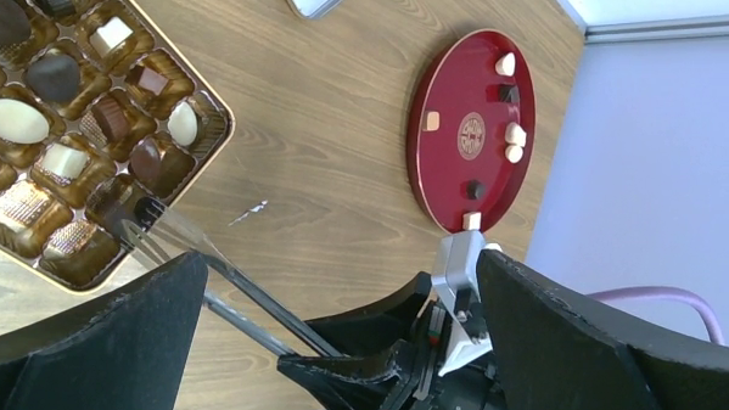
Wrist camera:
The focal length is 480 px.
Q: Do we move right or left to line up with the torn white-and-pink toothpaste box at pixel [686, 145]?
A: I can't answer that: there isn't a torn white-and-pink toothpaste box in the photo.
Q: How far must I push the gripper forward so the fingertips line up with the box at pixel [200, 164]? Report lengths in inches.
A: Approximately 7.3 inches.
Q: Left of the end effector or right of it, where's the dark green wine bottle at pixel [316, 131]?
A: I can't find the dark green wine bottle in this picture.
